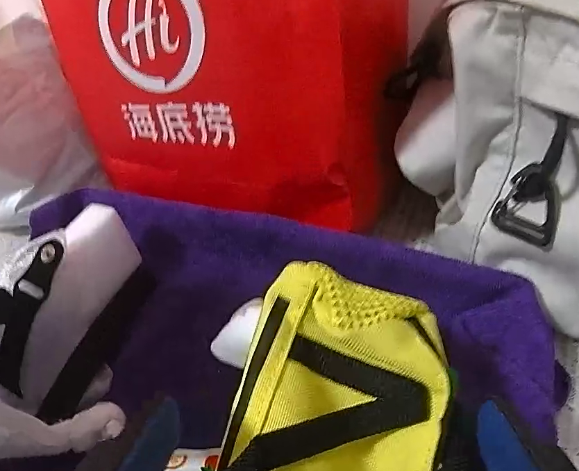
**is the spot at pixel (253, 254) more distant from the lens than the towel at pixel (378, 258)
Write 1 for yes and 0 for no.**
1

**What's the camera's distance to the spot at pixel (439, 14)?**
approximately 19.8 centimetres

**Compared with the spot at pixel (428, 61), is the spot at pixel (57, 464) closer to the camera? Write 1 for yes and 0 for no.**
1

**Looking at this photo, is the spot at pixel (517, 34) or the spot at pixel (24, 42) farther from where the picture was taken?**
the spot at pixel (24, 42)

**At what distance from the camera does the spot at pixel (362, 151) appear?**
approximately 23.8 centimetres

